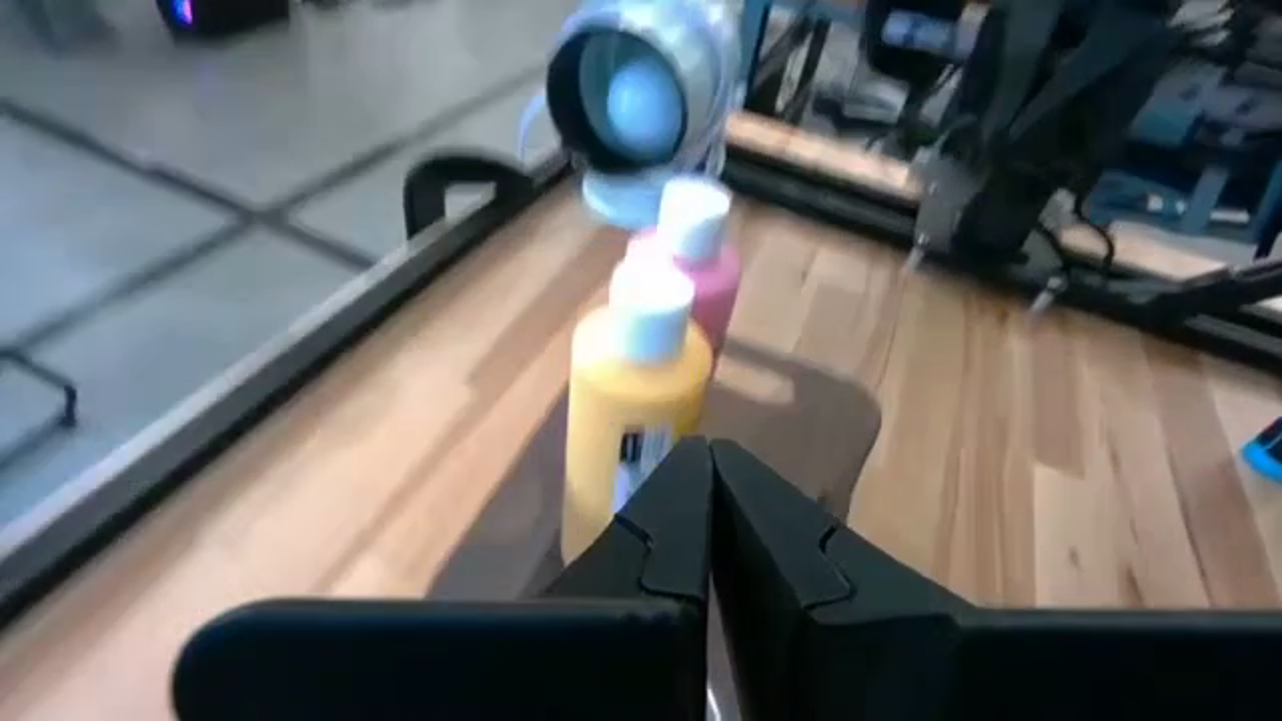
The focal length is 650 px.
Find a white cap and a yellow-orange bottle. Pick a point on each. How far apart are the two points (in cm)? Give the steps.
White cap: pixel (652, 289), depth ≈ 20.6 cm
Yellow-orange bottle: pixel (644, 351), depth ≈ 21.2 cm
Difference across the image ≈ 2.0 cm
Depth difference = 21.2 - 20.6 = 0.6 cm
Distance = √(difference across the image² + depth difference²) = √(2.0² + 0.6²) = 2.1 cm
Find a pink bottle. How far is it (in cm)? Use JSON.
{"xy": [688, 237], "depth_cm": 25.2}
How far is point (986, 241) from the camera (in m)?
0.547
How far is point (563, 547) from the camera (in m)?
0.302
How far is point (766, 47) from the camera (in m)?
1.807
